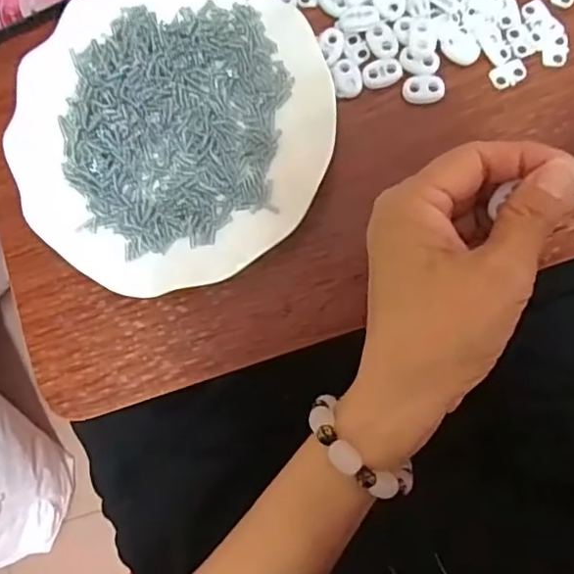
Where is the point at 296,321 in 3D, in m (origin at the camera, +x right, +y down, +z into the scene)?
(0.005, 0.020, 0.334)

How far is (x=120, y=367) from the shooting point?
34.1 cm

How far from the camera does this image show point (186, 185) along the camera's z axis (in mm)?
337

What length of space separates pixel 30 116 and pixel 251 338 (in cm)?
18.5

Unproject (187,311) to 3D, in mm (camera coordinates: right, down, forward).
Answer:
(-58, 14, 338)

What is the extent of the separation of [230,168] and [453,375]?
0.180 meters

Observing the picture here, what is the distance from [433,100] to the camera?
334 millimetres

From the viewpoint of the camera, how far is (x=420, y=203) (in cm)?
23.6

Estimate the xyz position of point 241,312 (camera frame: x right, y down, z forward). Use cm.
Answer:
(-2.6, 1.5, 33.5)

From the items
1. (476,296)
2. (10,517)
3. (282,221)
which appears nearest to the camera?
(476,296)

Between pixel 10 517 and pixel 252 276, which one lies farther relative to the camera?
pixel 10 517

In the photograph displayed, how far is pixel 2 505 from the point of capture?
0.734 m

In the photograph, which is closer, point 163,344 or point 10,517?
point 163,344

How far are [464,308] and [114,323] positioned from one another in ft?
0.688

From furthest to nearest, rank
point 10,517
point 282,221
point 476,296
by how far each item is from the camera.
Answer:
point 10,517 → point 282,221 → point 476,296

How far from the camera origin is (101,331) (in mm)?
344

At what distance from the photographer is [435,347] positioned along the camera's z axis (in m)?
0.218

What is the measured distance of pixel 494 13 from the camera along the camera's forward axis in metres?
0.336

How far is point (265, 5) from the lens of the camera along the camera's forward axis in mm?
335

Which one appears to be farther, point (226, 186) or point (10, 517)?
point (10, 517)

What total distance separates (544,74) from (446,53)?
0.055 m

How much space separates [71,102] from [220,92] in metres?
0.088

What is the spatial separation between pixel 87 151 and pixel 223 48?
0.100 metres
